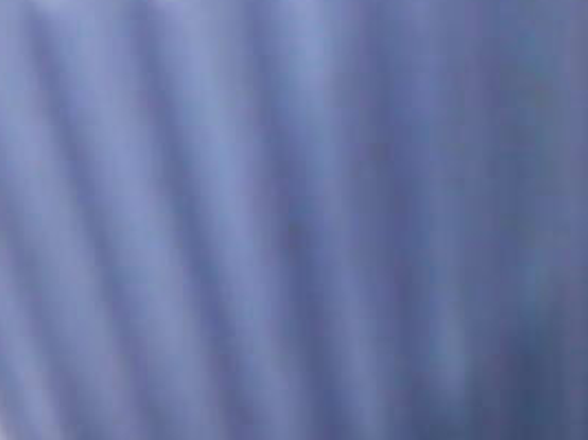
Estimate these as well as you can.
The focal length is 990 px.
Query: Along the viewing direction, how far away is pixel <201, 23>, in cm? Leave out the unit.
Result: 5
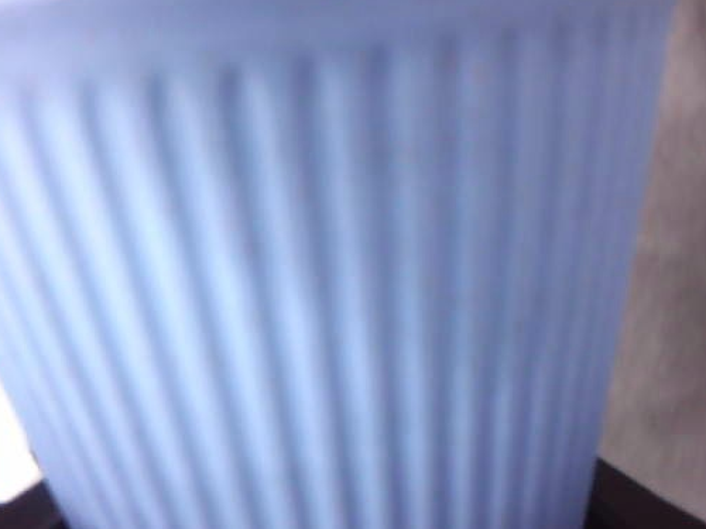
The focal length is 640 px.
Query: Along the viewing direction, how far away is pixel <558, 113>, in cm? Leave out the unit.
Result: 6
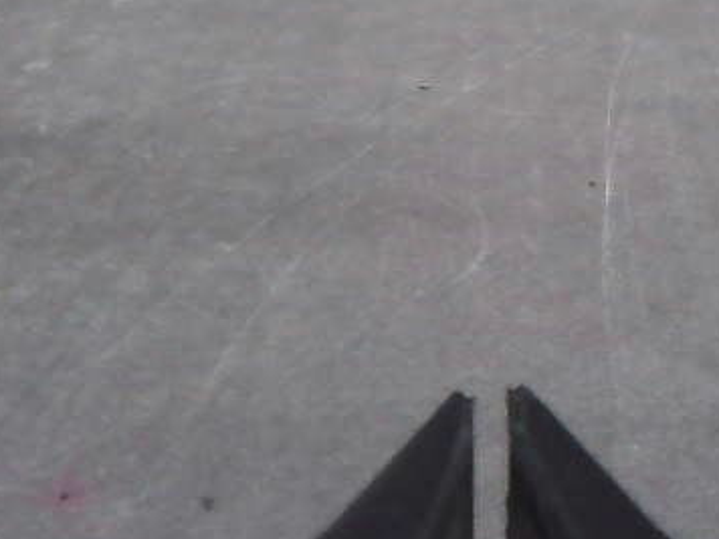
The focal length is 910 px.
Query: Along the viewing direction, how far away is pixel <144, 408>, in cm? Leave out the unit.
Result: 28
